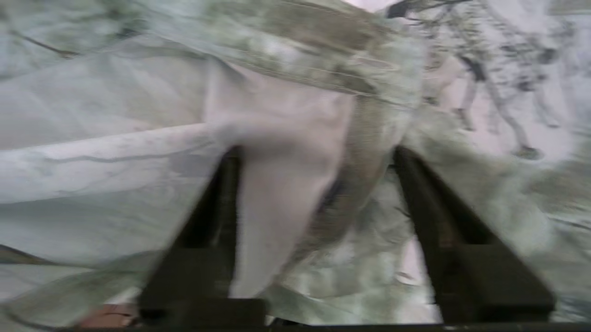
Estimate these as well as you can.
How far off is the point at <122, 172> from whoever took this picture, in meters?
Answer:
0.140 m
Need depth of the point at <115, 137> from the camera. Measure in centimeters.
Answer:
14.0 cm
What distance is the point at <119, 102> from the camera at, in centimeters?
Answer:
13.8 cm
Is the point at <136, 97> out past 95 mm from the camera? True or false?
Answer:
true
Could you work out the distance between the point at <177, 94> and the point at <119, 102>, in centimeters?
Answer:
2.9 cm
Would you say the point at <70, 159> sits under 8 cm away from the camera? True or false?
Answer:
false
